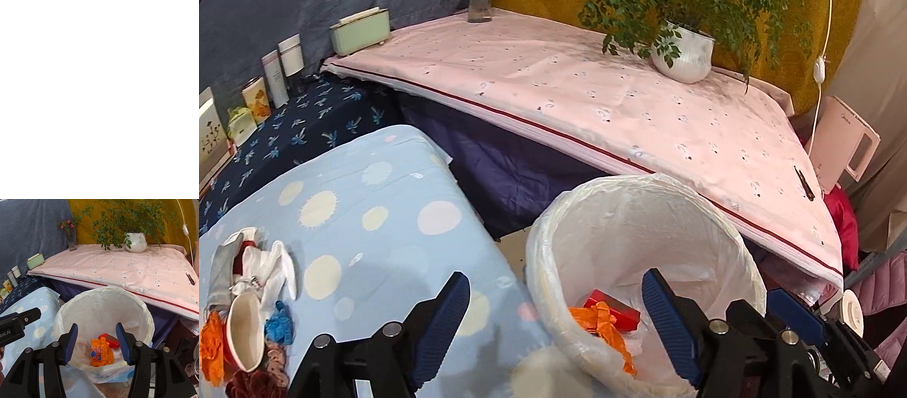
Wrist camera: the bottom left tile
Between the flower vase @ (x=71, y=239) and the potted plant @ (x=135, y=239), how far is it? No need to be exact.
0.79 metres.
Looking at this photo, what's the depth of the pink-covered bed @ (x=127, y=270)? No need to be exact.
0.36 metres.
Estimate the camera's range to the red box @ (x=111, y=340). No need to be exact.
0.37 metres.
If I'm looking through this camera, how far away is the lined bin @ (x=147, y=315)? No need to be exact.
0.21 metres.
How far away from the viewer does the point at (x=148, y=329) sit? No need to be exact.
0.18 metres.
Distance of the green box @ (x=36, y=262) relative to the pink-covered bed @ (x=127, y=270)? No need to be exact.
0.89 metres.
How far does the potted plant @ (x=135, y=239) lie from the point of view of this shot? No need to be exact.
0.48 metres.
Please tell me the depth of the green box @ (x=36, y=262) as seen from the camera. No need to be exact.
0.76 metres.
